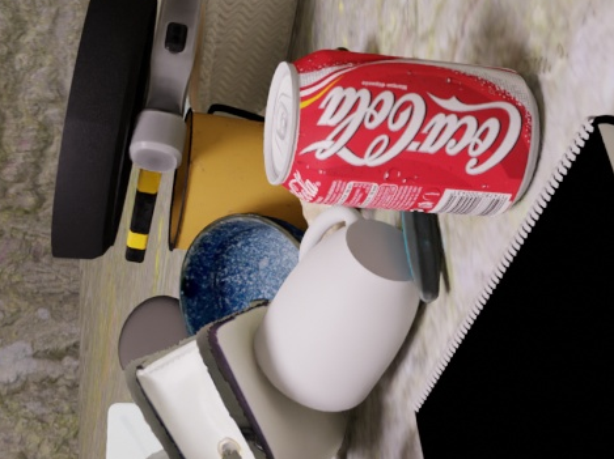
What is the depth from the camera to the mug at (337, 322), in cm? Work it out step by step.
Edge pixels: (390, 224), (295, 402)
Physical span parallel to the image plane: about 10.8 cm
Span in pixels = sqrt((390 - 295)^2 + (402 - 224)^2) = 202 px
Focal length: about 1200 px
Depth = focal length * physical span / span in pixels = 1200 * 10.8 / 202 = 64.2 cm
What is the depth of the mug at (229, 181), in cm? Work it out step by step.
Edge pixels: (170, 221), (307, 221)
Physical span parallel to the image plane: about 9.7 cm
Span in pixels = 307 - 170 = 137 px
Depth = focal length * physical span / span in pixels = 1200 * 9.7 / 137 = 85.0 cm
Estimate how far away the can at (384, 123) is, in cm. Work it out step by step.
Edge pixels: (264, 121), (538, 145)
Physical span parallel to the image plane: about 11.6 cm
Span in pixels = sqrt((538 - 264)^2 + (145 - 121)^2) = 275 px
Depth = focal length * physical span / span in pixels = 1200 * 11.6 / 275 = 50.6 cm
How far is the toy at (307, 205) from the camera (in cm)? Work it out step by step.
Edge pixels: (322, 49), (318, 220)
Physical span parallel to the image plane: about 10.3 cm
Span in pixels = sqrt((322 - 318)^2 + (220 - 49)^2) = 171 px
Depth = focal length * physical span / span in pixels = 1200 * 10.3 / 171 = 72.3 cm
